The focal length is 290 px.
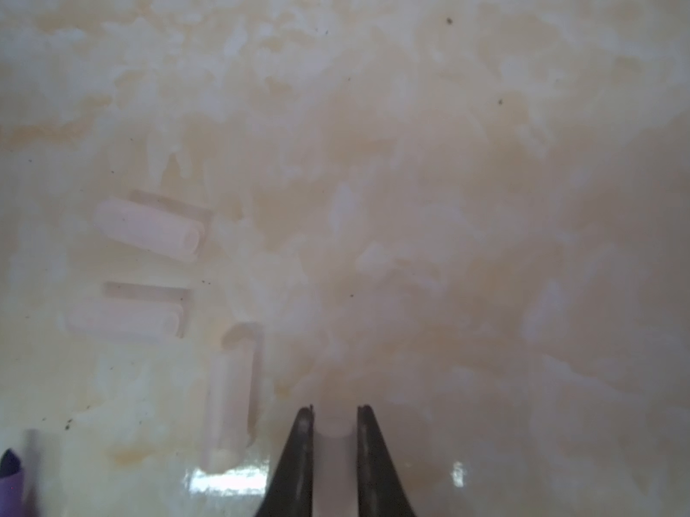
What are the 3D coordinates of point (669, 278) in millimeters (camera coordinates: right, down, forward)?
(119, 7, 111)

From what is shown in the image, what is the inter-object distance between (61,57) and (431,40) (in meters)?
0.164

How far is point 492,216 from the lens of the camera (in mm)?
115

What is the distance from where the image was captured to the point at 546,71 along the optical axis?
12.1 centimetres

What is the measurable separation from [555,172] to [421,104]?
0.189 feet

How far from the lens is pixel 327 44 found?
0.405 feet

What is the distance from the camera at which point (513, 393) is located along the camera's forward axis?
10.7 centimetres

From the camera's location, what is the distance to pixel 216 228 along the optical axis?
0.115 metres

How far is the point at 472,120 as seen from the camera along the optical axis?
0.119 meters

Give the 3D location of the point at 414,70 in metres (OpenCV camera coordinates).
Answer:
(0.028, -0.073, 0.122)

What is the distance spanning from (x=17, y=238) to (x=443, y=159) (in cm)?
18.0

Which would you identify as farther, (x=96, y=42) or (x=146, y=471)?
(x=96, y=42)

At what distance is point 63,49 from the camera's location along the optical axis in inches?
4.93

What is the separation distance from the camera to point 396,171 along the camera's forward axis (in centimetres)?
11.7

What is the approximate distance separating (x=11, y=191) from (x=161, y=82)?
78 millimetres
